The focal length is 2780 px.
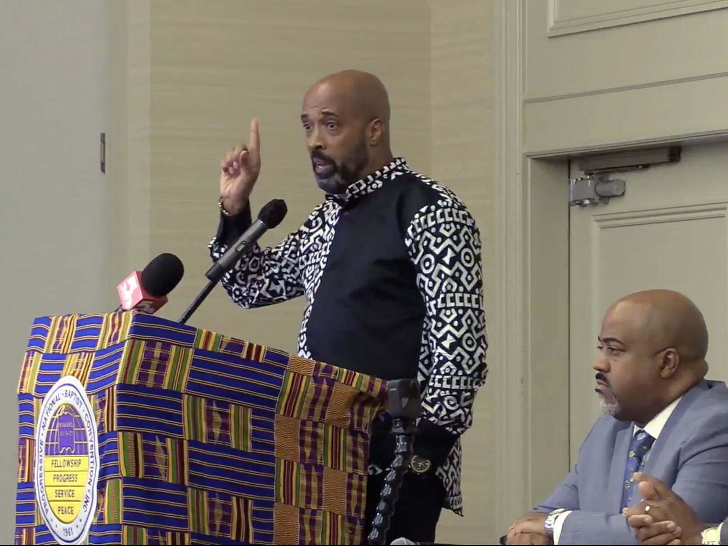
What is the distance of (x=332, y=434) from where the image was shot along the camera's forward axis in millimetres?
4324

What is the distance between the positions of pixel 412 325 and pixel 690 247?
377 centimetres

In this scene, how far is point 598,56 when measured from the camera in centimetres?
891

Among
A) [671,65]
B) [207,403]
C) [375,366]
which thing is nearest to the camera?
[207,403]

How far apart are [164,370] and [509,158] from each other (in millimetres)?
5479

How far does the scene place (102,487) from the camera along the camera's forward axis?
3.83 meters

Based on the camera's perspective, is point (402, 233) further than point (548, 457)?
No

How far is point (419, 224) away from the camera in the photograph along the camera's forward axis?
500 centimetres

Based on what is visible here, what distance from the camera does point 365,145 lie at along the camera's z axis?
5246 mm

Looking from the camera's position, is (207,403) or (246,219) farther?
(246,219)

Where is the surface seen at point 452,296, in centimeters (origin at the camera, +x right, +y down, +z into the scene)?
(15, 4, 487)

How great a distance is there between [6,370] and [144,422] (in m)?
5.20

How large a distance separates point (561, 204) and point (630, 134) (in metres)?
0.62

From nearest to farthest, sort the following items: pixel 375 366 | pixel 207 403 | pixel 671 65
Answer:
pixel 207 403 < pixel 375 366 < pixel 671 65

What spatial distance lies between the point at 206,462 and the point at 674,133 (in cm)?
469

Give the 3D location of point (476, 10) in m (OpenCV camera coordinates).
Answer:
(0.39, -0.91, 9.59)

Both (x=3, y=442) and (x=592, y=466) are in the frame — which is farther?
(x=3, y=442)

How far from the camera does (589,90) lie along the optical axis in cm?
894

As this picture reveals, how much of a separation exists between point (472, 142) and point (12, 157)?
1575mm

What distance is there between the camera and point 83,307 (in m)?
9.11

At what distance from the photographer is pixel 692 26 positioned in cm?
847

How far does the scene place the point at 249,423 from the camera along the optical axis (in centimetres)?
409

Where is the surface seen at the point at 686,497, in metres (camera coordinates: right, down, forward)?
(0.55, 0.38, 4.77)
